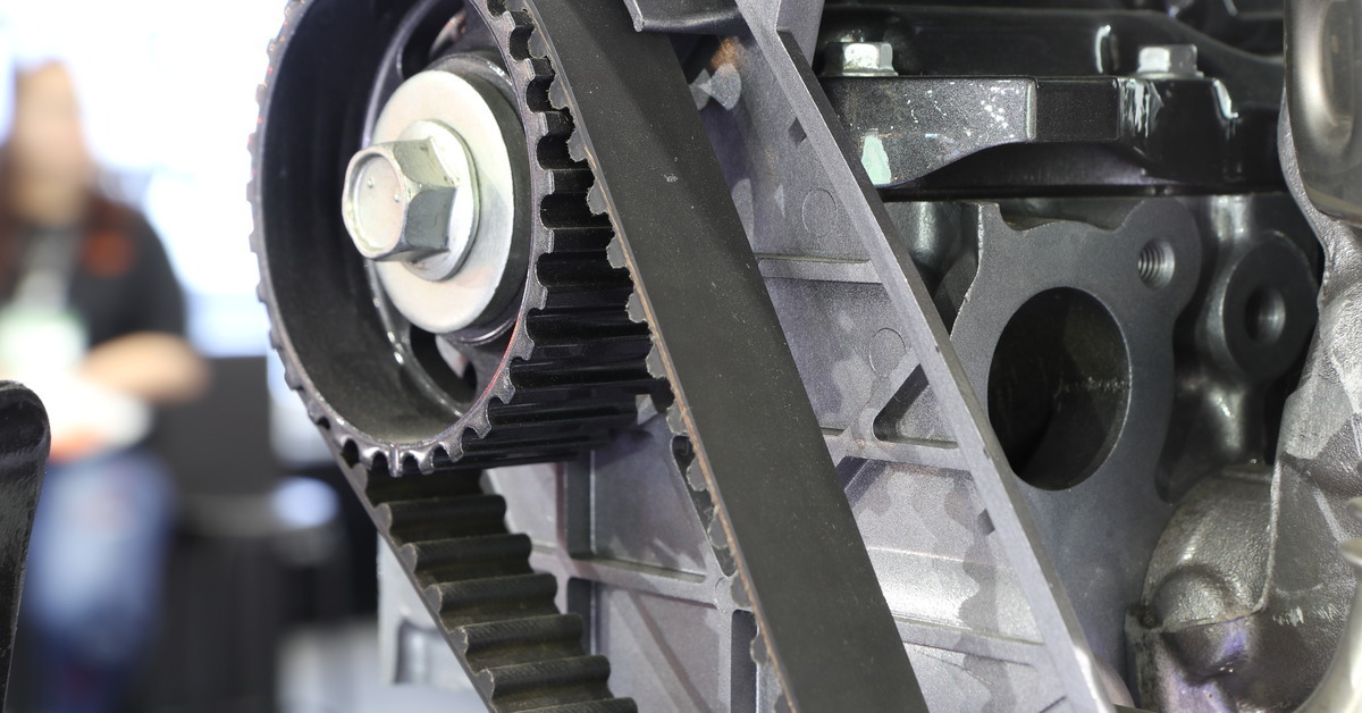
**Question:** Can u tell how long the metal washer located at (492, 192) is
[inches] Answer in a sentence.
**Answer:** It's about 1.8 inches long.

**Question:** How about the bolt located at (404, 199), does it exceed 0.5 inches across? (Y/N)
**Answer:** Y

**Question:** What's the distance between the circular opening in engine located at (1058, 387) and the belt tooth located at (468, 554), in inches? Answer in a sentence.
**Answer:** It comes to 4.6 inches.

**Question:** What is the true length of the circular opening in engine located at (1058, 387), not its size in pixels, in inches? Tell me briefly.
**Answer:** Roughly 1.5 inches.

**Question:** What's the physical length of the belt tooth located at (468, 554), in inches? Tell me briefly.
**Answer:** Around 1.0 inches, longest side.

